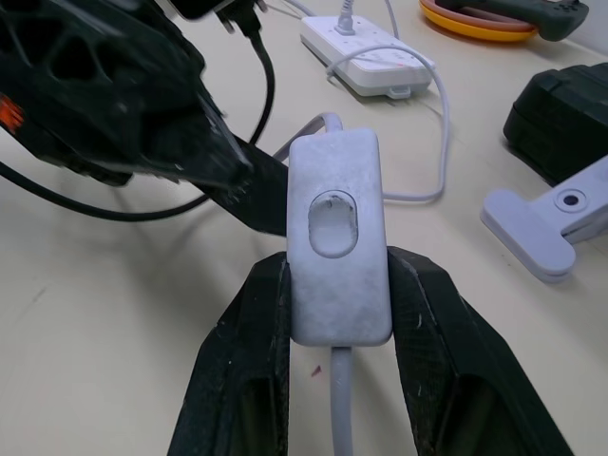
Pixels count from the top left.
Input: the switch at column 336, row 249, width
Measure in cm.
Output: about 1.2 centimetres
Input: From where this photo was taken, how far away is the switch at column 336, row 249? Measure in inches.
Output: about 3.6 inches
